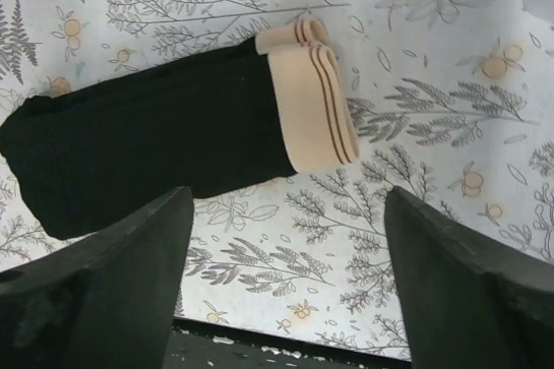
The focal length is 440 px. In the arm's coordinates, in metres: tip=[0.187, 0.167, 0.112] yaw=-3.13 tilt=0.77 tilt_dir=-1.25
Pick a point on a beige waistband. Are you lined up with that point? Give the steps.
Beige waistband: pixel (321, 142)
Spot straight below the gripper: (333, 154)
Error right in the image ≈ -0.006 m
Error up in the image ≈ 0.006 m
Image right, in the arm's axes = (cos(yaw), sin(yaw)) = (cos(-3.13), sin(-3.13)) = (-1.000, -0.012)
Image up, in the arm's axes = (-sin(yaw), cos(yaw)) = (0.012, -1.000)
Move = error right × image right + error up × image up = -0.006 × (-1.000, -0.012) + 0.006 × (0.012, -1.000) = (0.006, -0.006) m
Target = tip + move = (0.187, 0.167) + (0.006, -0.006) = (0.193, 0.161) m
Length of the move = √(0.006² + (-0.006)²) = 0.008 m
Lined up (within 0.02 m)? 0.008 < 0.02, so yes
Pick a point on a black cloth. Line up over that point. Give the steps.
Black cloth: pixel (172, 126)
Spot straight below the gripper: (333, 154)
Error right in the image ≈ -0.094 m
Error up in the image ≈ 0.012 m
Image right, in the arm's axes = (cos(yaw), sin(yaw)) = (cos(-3.13), sin(-3.13)) = (-1.000, -0.012)
Image up, in the arm's axes = (-sin(yaw), cos(yaw)) = (0.012, -1.000)
Move = error right × image right + error up × image up = -0.094 × (-1.000, -0.012) + 0.012 × (0.012, -1.000) = (0.094, -0.011) m
Target = tip + move = (0.187, 0.167) + (0.094, -0.011) = (0.281, 0.156) m
Length of the move = √(0.094² + (-0.011)²) = 0.095 m
Lined up to begin with (within 0.02 m)? 0.095 ≥ 0.02, so no
